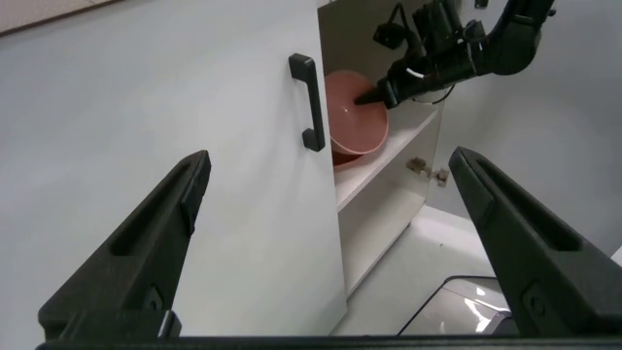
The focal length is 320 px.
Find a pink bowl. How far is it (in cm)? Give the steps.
Location: (357, 122)
Endpoints: (352, 72), (361, 154)
Span in the image = √((361 - 352)² + (154 - 72)²) = 82 px
True span ≈ 14.6 cm
Distance from the camera = focal length × true span / span in the image = 320 × 14.6 / 82 = 57.0 cm
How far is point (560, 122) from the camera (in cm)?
57.3
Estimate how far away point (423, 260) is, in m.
0.869
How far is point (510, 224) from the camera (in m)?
0.096
